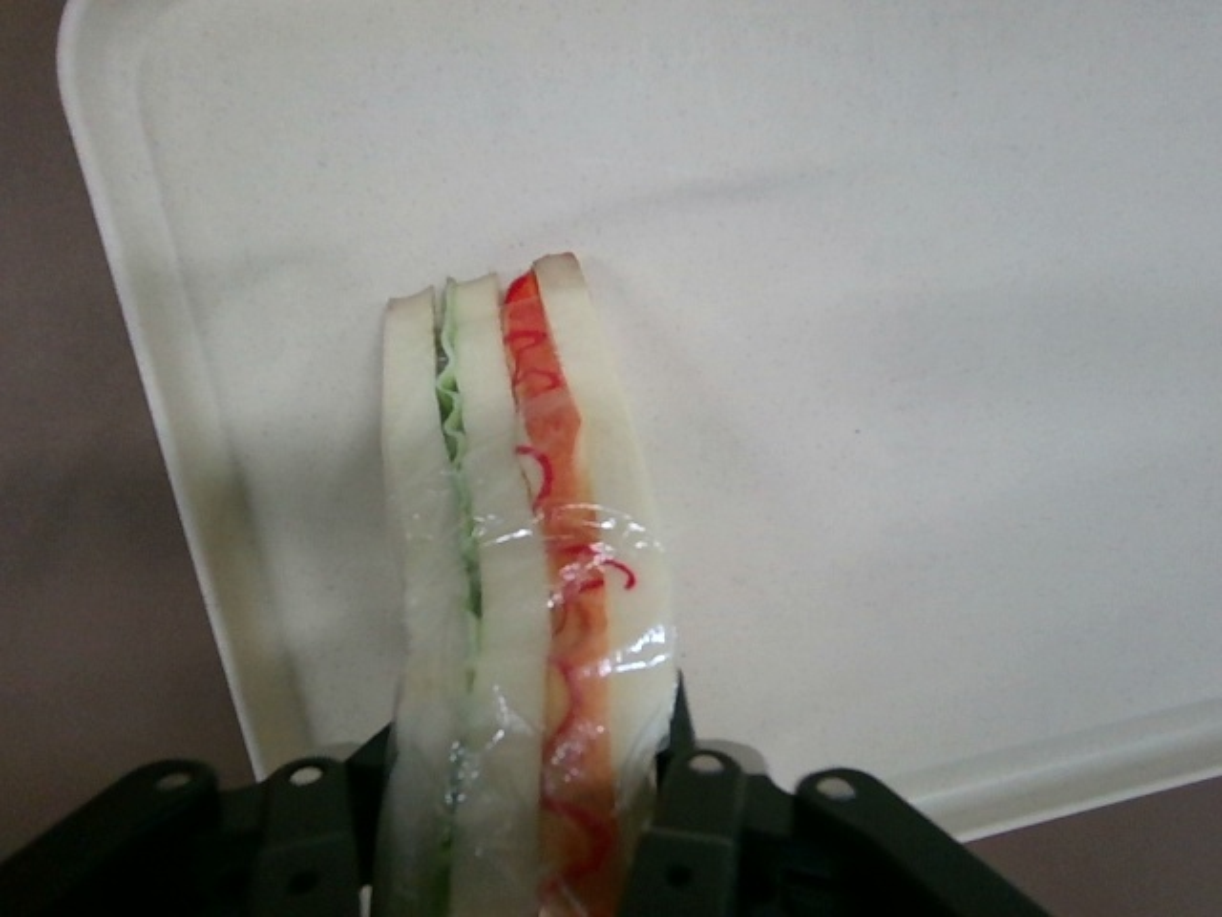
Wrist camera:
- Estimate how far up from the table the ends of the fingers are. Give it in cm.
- I'd estimate 4.4 cm.
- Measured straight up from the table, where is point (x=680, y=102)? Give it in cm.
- Its height is 0.0 cm.
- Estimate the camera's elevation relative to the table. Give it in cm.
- The camera is at 19.6 cm.
